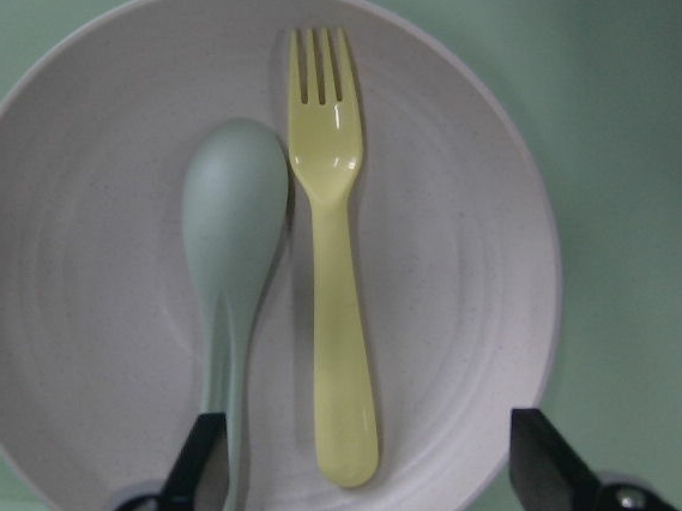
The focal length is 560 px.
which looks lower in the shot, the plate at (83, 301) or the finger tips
the finger tips
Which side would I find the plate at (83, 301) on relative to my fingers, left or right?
left
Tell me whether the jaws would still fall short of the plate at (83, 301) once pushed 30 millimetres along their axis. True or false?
true
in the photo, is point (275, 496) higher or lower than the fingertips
lower
